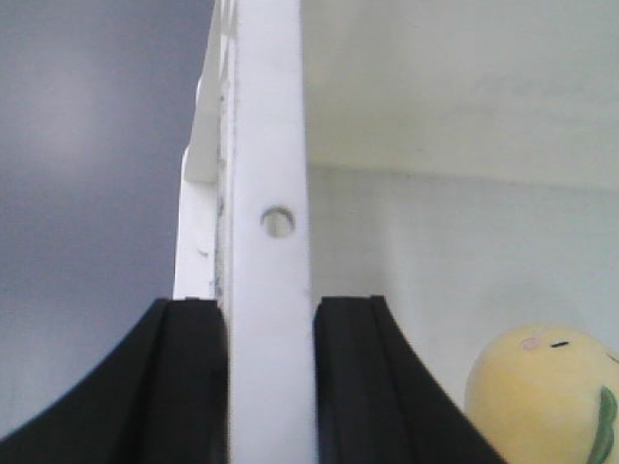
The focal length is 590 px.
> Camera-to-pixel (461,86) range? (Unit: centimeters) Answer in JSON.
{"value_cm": 30.2}
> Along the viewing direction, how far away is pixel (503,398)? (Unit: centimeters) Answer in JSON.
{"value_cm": 27.9}
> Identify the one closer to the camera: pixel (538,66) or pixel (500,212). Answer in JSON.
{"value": "pixel (538,66)"}
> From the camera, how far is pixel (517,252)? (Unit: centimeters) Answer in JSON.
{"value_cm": 39.2}
